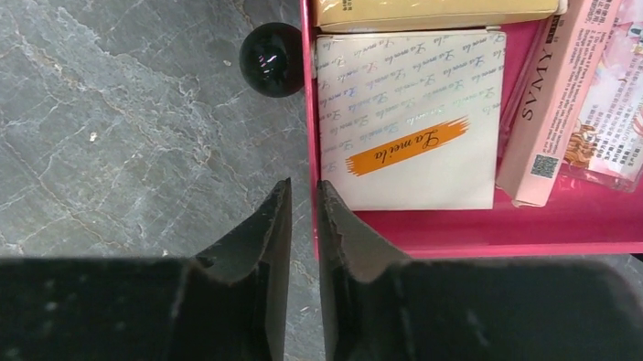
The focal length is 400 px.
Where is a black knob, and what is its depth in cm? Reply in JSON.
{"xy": [272, 59], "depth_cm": 15.6}
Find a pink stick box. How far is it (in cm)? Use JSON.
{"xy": [566, 78], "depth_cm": 14.5}
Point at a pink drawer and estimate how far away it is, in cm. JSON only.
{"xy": [313, 114], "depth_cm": 15.0}
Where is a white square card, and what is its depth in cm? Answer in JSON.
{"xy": [411, 119], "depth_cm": 16.9}
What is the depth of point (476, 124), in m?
0.168
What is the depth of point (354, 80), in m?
0.166
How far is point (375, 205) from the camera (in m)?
0.180
